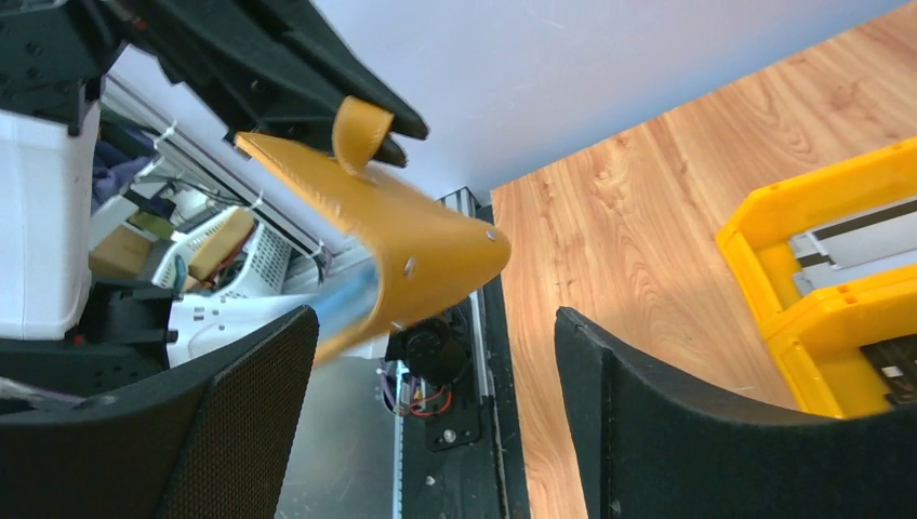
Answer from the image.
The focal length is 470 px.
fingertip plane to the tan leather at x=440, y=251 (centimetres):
3
